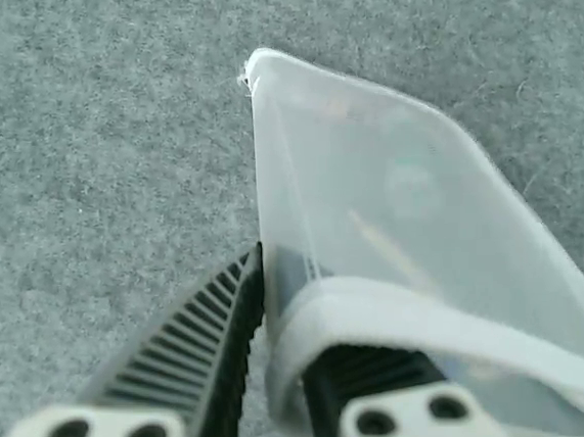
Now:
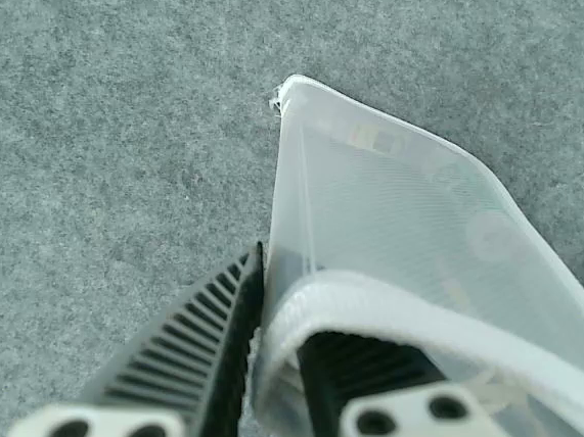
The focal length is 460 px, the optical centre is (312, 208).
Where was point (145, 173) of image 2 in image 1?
[32, 196]
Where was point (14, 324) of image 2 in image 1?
out of view
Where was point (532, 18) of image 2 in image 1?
out of view
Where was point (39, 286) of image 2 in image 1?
out of view
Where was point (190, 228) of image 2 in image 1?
[93, 240]
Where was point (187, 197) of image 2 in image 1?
[82, 211]
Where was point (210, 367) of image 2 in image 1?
on the gripper
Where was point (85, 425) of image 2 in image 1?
on the gripper
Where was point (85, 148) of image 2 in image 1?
out of view
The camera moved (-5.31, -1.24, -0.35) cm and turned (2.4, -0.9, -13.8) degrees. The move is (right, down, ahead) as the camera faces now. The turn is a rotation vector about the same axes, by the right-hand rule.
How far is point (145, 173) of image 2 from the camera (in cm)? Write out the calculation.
Match in image 1: (32, 196)
Lens distortion: small
Corrected for the turn = (32, 196) rotated by (-2.4, 0.9, 13.8) degrees = (51, 150)
Shift in x = 51 - 145 = -94 px
Pixels from centre = 51 - 312 = -261 px
Depth = (focal length * move right - pixels from centre * move ahead) / shift = (460 * (-5.31) - (-261) * (-0.35)) / (-94) = (-2442.6 - 91.35) / (-94) = -2533.95 / (-94) = 27.0 cm
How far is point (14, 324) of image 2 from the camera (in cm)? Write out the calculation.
Match in image 1: out of view, so can't triangulate
Depth: about 25.9 cm
